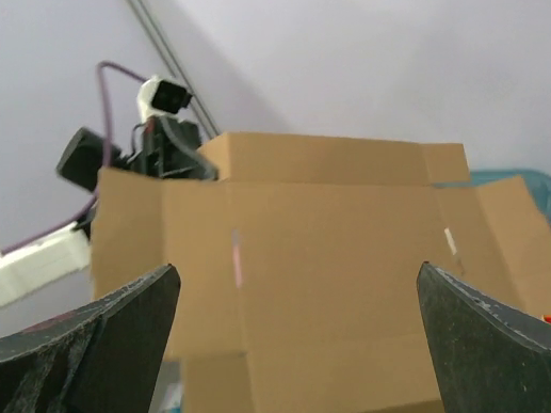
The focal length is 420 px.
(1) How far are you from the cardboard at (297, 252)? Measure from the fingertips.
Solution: 9.7 in, roughly.
